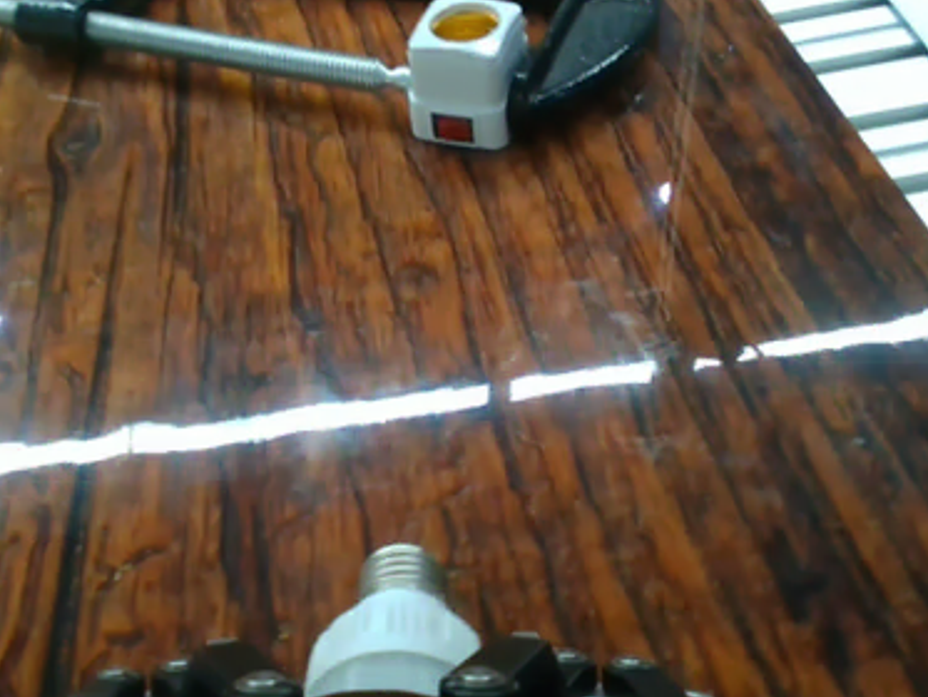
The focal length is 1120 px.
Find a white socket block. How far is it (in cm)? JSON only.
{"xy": [461, 68], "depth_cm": 45.0}
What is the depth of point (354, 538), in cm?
35.7
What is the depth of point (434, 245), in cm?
44.1
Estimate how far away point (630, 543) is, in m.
0.344
